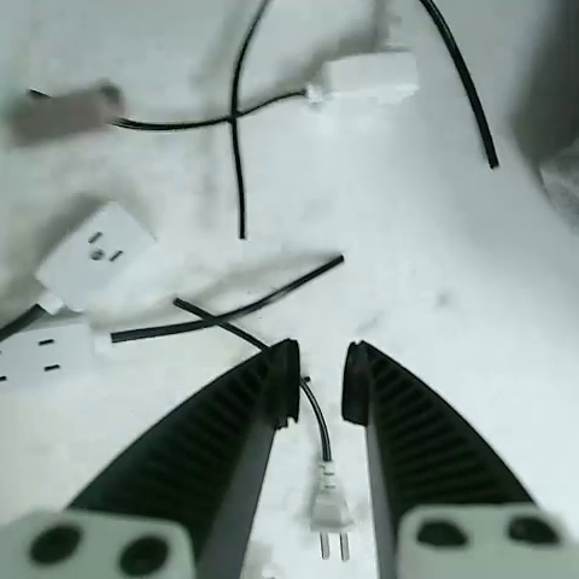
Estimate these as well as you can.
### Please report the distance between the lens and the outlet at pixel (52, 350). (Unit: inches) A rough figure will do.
Around 10 inches.

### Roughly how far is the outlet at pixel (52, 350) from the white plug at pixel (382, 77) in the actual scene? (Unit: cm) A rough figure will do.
About 21 centimeters apart.

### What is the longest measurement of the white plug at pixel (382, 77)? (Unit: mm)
57 millimeters or so.

